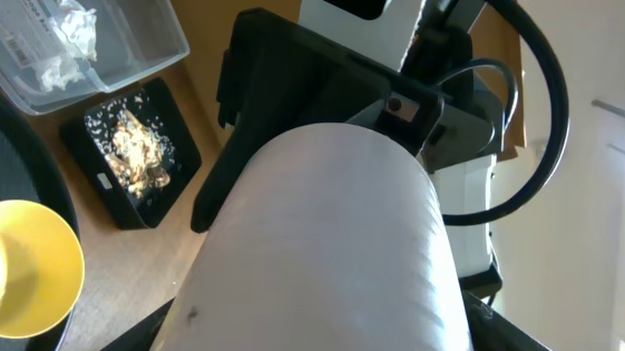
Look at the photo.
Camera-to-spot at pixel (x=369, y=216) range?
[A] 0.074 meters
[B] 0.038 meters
[A]

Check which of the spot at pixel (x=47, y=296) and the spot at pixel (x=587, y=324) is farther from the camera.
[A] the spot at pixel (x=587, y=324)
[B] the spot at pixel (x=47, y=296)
[A]

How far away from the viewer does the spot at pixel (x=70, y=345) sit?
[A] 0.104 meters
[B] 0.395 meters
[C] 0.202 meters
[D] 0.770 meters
[B]

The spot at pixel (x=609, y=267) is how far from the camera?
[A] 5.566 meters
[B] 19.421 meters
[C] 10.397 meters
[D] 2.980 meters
[D]

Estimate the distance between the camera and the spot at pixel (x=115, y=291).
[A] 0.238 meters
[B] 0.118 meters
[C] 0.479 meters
[C]

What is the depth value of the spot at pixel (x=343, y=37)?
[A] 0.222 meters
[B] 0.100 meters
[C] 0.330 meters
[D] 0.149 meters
[D]

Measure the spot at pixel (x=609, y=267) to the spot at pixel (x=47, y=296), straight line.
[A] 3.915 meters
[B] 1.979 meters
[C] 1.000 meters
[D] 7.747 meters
[A]

